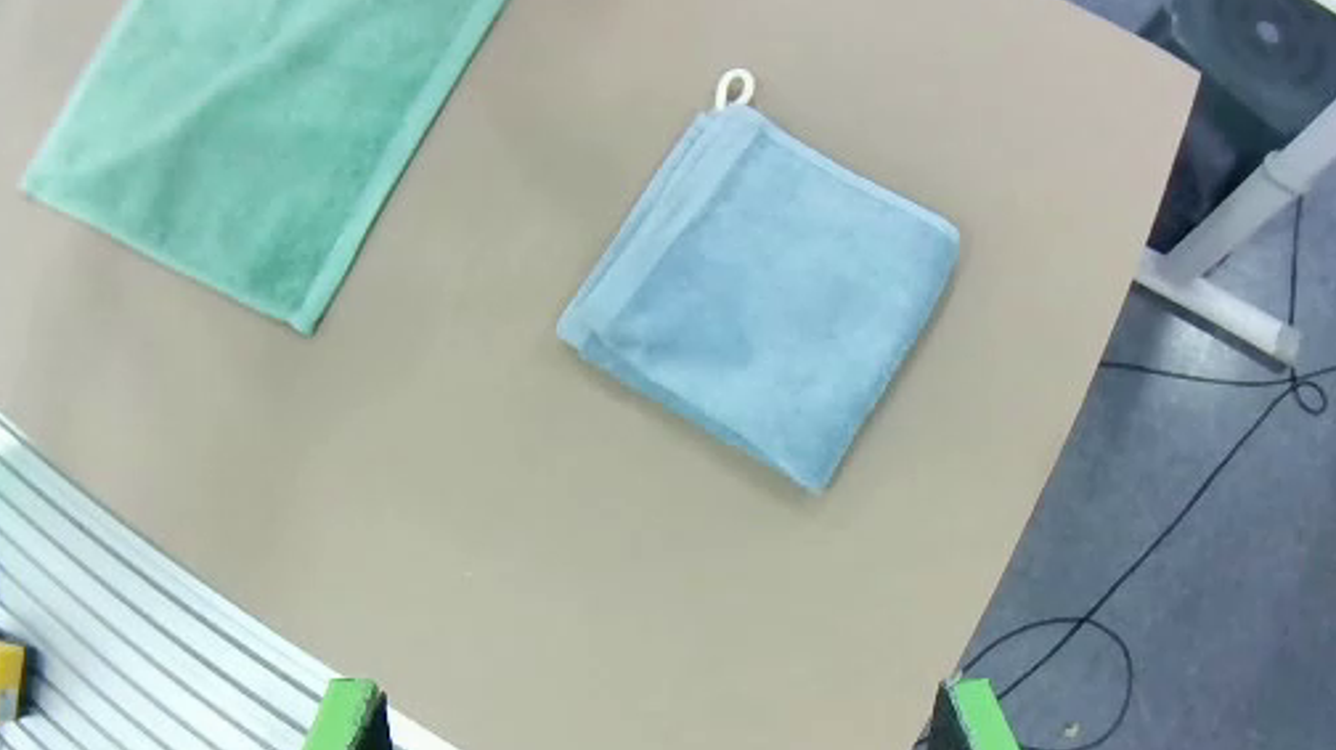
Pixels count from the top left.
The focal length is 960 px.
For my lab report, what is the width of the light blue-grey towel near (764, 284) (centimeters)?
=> 17.9
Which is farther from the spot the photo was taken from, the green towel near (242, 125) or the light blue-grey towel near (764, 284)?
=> green towel
